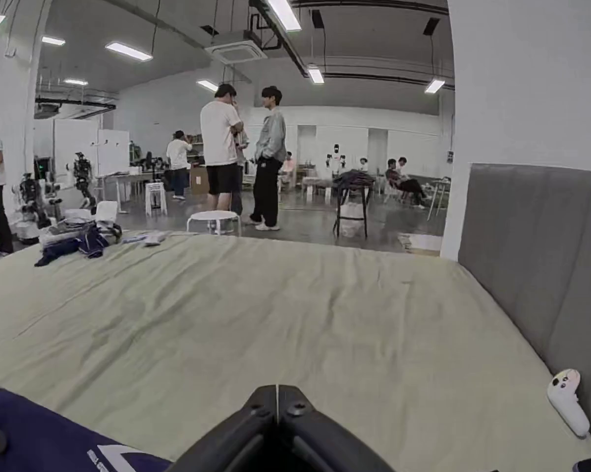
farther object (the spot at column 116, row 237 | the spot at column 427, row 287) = spot at column 116, row 237
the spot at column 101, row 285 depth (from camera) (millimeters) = 642
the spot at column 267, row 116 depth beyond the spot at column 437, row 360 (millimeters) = 2578
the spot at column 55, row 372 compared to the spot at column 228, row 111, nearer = spot at column 55, row 372
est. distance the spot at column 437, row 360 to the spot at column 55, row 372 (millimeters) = 675
